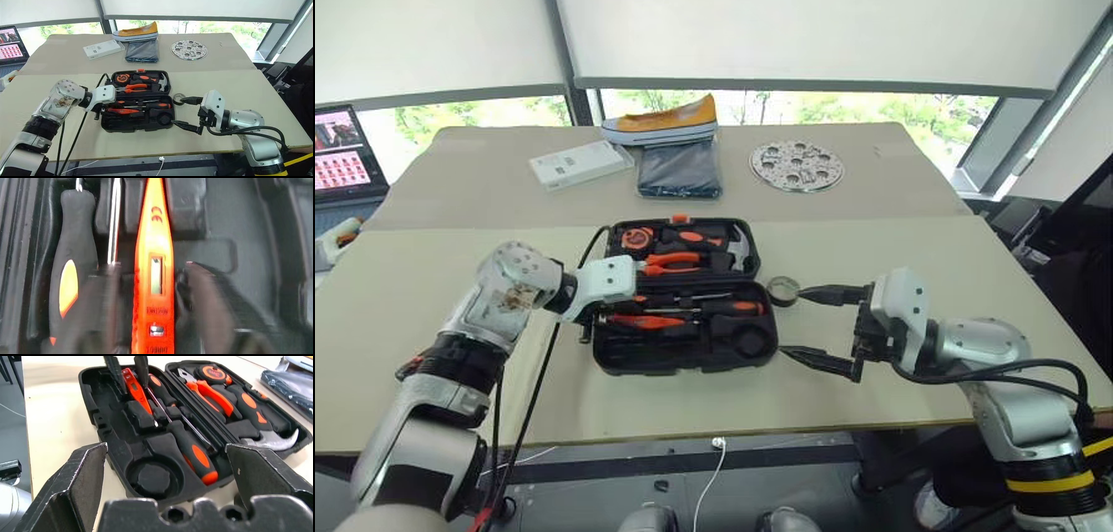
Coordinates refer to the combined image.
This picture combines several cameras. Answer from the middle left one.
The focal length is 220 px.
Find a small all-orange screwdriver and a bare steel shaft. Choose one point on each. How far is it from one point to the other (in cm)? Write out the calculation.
Small all-orange screwdriver: at (153, 280), depth ≈ 9.3 cm
Bare steel shaft: at (116, 202), depth ≈ 11.3 cm
Difference in the image plane ≈ 4.2 cm
Depth difference = 11.3 - 9.3 = 2.0 cm
Total distance = sqrt(difference in the image plane^2 + depth difference^2) = sqrt(4.2^2 + 2.0^2) = 4.7 cm
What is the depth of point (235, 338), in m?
0.063
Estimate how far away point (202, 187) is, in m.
0.105
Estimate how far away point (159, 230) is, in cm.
10.1
